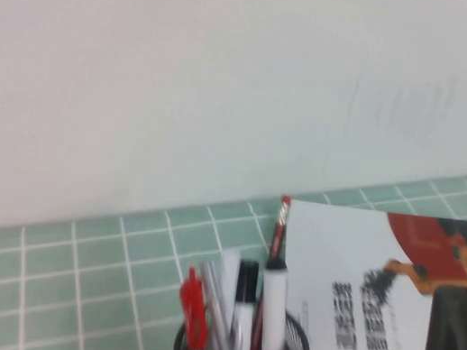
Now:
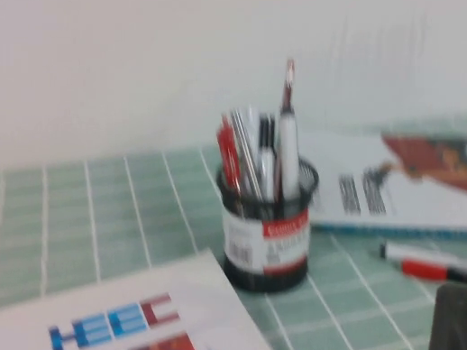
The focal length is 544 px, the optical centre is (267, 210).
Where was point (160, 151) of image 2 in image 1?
[118, 220]
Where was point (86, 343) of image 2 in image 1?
out of view
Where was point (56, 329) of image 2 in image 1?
out of view
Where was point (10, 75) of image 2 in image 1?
out of view
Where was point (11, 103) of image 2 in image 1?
out of view
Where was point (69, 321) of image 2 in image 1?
out of view
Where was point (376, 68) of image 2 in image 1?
[387, 133]
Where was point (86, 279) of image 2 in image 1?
out of view
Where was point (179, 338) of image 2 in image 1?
out of view
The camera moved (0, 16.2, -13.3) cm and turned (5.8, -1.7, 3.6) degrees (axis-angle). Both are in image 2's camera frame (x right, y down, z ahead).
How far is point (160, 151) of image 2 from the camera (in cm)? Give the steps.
In image 1: (118, 220)
Lens distortion: small
With the camera's turn undone = (118, 220) rotated by (-5.8, 1.7, -3.6) degrees = (137, 284)
Shift in y = 284 − 151 = 133 px
Pixels from centre = 284 − 210 = 74 px
Depth = (focal length × move down − pixels from centre × move ahead) ÷ shift = (544 × 16.2 − 74 × (-13.3)) ÷ 133 = (8812.8 − (-984.2)) ÷ 133 = 9797 ÷ 133 = 73.7 cm
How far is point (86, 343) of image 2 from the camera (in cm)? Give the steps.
In image 1: out of view, so can't triangulate
Depth ≈ 43.7 cm
